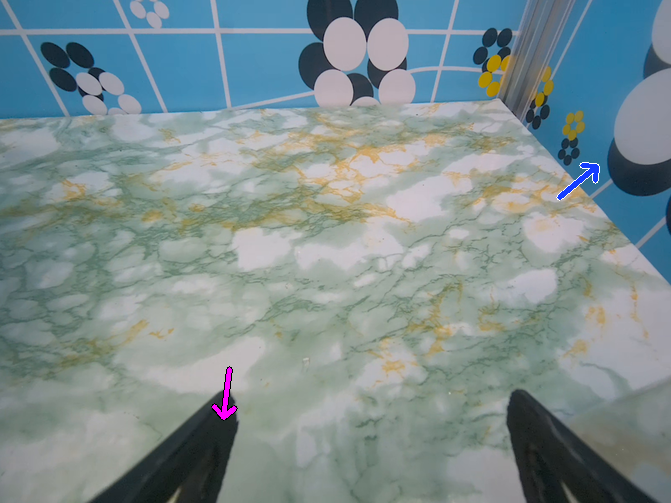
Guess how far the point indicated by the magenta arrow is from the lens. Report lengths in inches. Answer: 4.0
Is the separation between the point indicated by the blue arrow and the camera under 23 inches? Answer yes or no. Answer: yes
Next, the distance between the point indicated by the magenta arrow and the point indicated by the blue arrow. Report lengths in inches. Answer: 17.6
